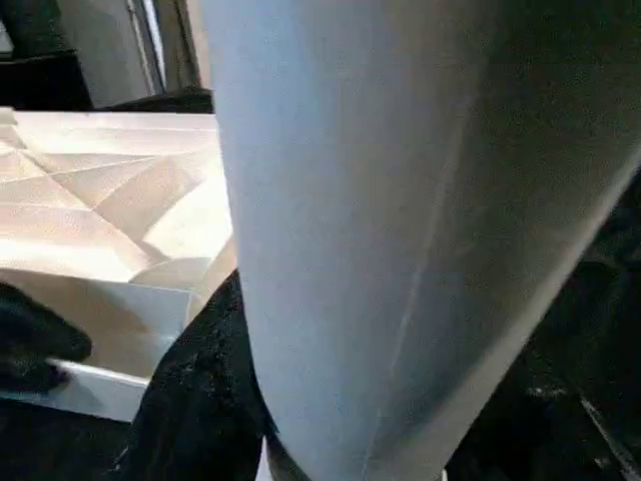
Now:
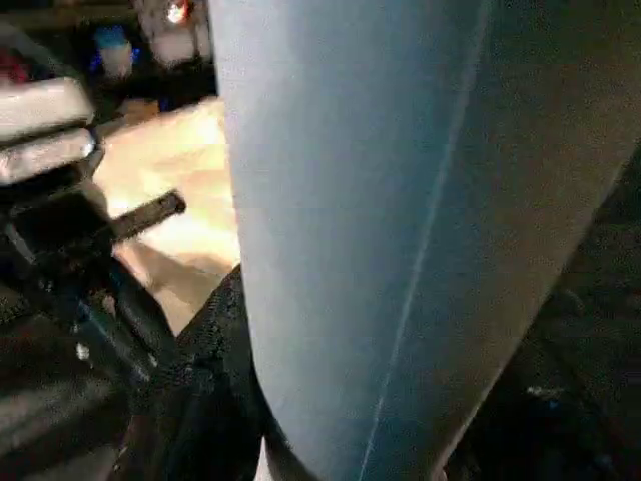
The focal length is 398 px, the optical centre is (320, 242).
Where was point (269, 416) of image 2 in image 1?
on the gripper
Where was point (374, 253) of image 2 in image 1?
moved
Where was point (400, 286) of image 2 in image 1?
moved
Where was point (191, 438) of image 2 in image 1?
on the gripper
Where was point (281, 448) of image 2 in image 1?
on the gripper
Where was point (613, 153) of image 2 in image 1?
on the gripper
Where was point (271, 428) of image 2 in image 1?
on the gripper
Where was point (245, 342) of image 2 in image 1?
on the gripper
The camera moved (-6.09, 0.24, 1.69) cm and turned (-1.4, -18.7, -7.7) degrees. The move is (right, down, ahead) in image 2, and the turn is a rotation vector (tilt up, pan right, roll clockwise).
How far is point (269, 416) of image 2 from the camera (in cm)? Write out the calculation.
In image 1: it moves with the camera, so can't triangulate
Depth by eye ≈ 7.5 cm
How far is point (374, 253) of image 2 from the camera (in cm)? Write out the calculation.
In image 1: it moved, so can't triangulate
Depth by eye ≈ 4.6 cm
